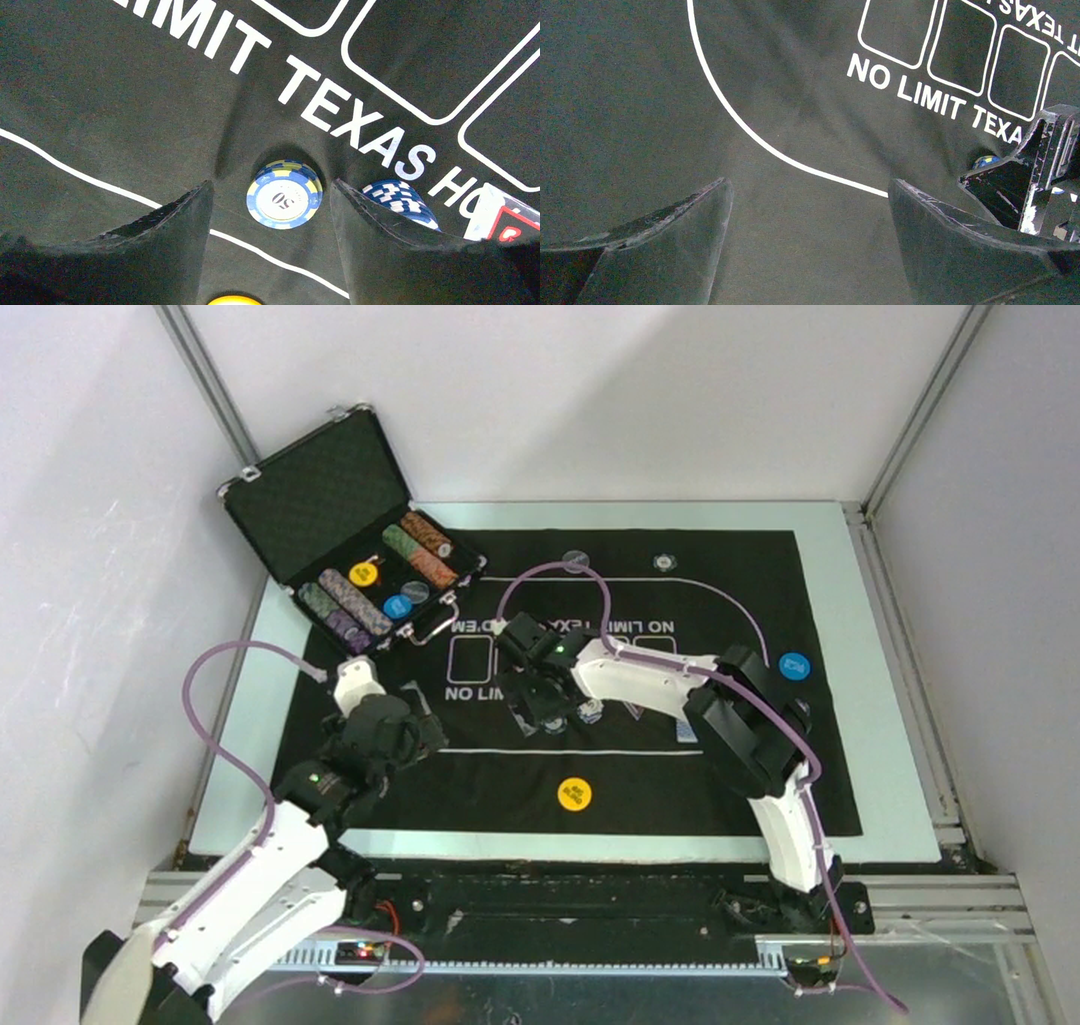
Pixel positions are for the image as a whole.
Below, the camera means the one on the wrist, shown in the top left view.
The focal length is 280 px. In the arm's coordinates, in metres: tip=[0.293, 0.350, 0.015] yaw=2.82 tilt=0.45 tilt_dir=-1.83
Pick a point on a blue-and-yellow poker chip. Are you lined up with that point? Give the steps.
Blue-and-yellow poker chip: pixel (284, 194)
Where the gripper would land: (271, 185)
Offset right in the image: about 0.007 m
Offset up in the image: about -0.004 m
Image right, in the arm's axes = (cos(yaw), sin(yaw)) = (cos(2.82), sin(2.82)) = (-0.949, 0.316)
Image up, in the arm's axes = (-sin(yaw), cos(yaw)) = (-0.316, -0.949)
Move = offset right * image right + offset up * image up = 0.007 * (-0.949, 0.316) + (-0.004) * (-0.316, -0.949) = (-0.005, 0.006) m
Target = tip + move = (0.293, 0.350) + (-0.005, 0.006) = (0.288, 0.356) m
Length of the move = sqrt((-0.005)^2 + 0.006^2) = 0.008 m
Lined up (within 0.02 m)? 0.008 < 0.02, so yes
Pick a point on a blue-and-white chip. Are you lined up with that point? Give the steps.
Blue-and-white chip: pixel (397, 197)
Where the gripper would land: (271, 185)
Offset right in the image: about 0.065 m
Offset up in the image: about -0.003 m
Image right, in the arm's axes = (cos(yaw), sin(yaw)) = (cos(2.82), sin(2.82)) = (-0.949, 0.316)
Image up, in the arm's axes = (-sin(yaw), cos(yaw)) = (-0.316, -0.949)
Move = offset right * image right + offset up * image up = 0.065 * (-0.949, 0.316) + (-0.003) * (-0.316, -0.949) = (-0.061, 0.023) m
Target = tip + move = (0.293, 0.350) + (-0.061, 0.023) = (0.232, 0.373) m
Length of the move = sqrt((-0.061)^2 + 0.023^2) = 0.065 m
Lined up (within 0.02 m)? 0.065 >= 0.02, so no
